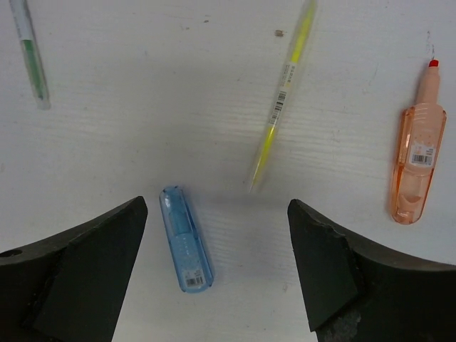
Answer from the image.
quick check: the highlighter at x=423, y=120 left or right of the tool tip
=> right
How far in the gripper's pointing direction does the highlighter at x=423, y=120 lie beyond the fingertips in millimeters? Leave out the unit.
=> 69
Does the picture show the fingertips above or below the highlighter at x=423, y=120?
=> below
